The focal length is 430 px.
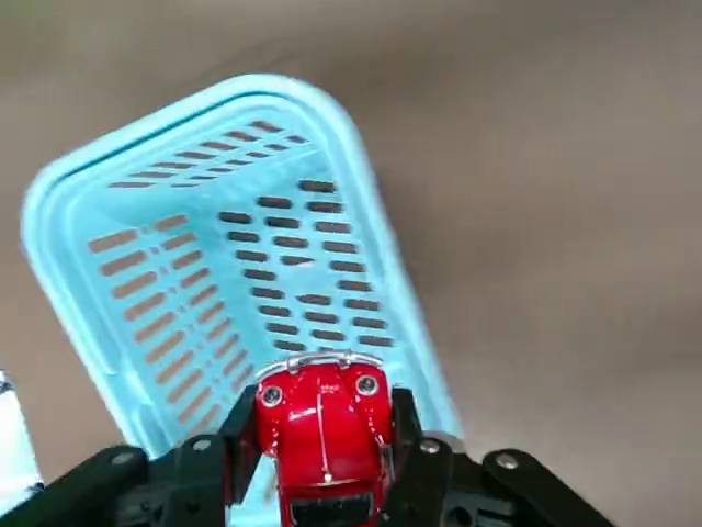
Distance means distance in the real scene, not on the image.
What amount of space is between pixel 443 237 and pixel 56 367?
487 millimetres

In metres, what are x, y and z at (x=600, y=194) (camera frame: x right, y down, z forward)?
(0.223, -0.067, 0.380)

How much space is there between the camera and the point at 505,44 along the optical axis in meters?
0.36

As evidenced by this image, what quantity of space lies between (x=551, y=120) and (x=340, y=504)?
36.1cm

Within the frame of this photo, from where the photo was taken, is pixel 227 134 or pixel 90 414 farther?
pixel 90 414

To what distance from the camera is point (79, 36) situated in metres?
0.41

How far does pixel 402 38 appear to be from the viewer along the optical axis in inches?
14.59

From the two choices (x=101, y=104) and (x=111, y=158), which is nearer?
(x=111, y=158)

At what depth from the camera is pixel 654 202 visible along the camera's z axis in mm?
375

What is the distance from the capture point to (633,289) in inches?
15.63

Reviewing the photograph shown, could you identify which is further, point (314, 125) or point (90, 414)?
point (90, 414)

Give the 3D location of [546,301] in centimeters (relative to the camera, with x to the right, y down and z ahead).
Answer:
(18.8, 3.1, 41.2)

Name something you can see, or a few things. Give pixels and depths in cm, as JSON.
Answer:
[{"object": "glossy red toy car", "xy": [324, 440], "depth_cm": 13.0}]

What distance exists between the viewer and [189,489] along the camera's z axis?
0.08 metres

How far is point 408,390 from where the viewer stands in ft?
0.47

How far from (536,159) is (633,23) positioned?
0.12 m

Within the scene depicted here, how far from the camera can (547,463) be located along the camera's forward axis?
45.7 cm

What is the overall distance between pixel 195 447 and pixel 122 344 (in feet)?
0.86
